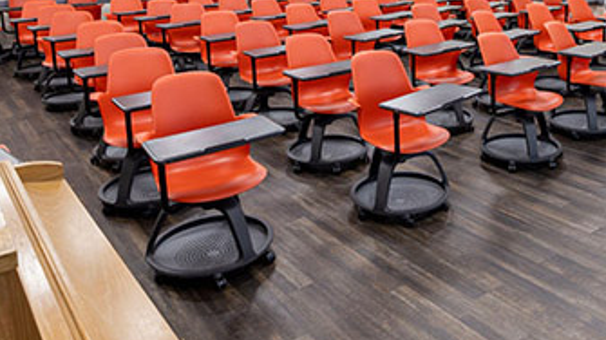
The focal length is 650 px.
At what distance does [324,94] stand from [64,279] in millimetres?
3838

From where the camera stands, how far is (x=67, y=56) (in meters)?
5.76

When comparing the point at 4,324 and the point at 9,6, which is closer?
the point at 4,324

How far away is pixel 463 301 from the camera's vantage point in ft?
9.94

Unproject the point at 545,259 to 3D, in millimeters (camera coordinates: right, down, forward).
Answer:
(1273, 478, 3323)

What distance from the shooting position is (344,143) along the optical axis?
5.34 metres

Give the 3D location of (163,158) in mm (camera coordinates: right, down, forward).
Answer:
(-570, -59, 2967)

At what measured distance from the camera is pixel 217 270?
11.1 feet

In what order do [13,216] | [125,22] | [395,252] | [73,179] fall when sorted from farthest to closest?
[125,22], [73,179], [395,252], [13,216]

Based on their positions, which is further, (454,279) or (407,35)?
(407,35)

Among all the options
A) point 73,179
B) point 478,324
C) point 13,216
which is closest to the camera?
point 13,216

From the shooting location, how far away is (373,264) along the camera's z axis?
345 cm

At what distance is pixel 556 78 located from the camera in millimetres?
7008

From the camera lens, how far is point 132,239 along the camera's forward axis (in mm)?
3978

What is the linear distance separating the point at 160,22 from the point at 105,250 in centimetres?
693

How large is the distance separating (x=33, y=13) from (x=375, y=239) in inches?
272

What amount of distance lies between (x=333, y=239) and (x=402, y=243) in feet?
1.28

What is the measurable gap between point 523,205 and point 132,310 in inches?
116

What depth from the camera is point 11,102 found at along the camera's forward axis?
754cm

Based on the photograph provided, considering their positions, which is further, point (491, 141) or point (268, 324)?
point (491, 141)

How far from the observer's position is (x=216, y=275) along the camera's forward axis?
337 centimetres

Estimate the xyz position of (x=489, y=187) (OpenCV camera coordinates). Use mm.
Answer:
(1267, 123, 4330)

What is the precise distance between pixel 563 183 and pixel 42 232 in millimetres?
3705
